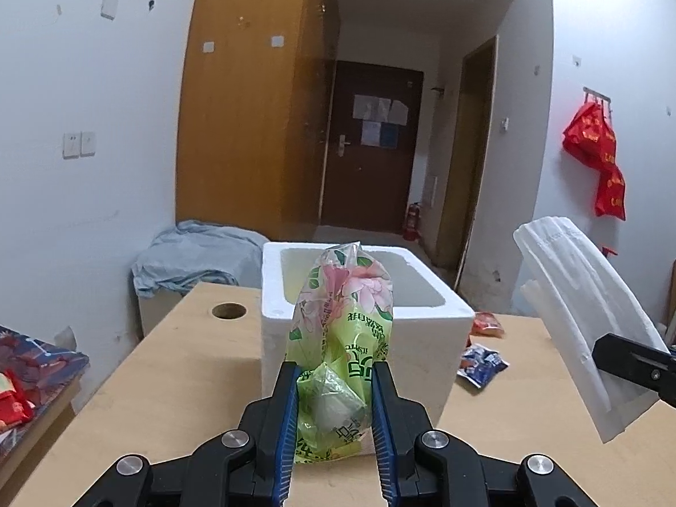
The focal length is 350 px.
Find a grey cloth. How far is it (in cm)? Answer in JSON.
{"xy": [189, 253], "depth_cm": 145.9}
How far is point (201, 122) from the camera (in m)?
1.559
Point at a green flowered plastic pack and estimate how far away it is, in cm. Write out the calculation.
Pixel: (345, 308)
Edge pixels: (287, 345), (379, 360)
Size in the image = √((379 − 287)² + (360 − 345)²) = 93 px
Physical size ≈ 3.4 cm
Distance from the camera = focal length × physical size / size in the image = 350 × 3.4 / 93 = 12.8 cm
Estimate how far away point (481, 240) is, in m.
2.208
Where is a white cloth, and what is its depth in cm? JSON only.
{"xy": [576, 292], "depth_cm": 15.2}
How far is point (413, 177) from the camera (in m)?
4.010
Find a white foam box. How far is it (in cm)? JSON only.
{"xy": [433, 321], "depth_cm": 26.6}
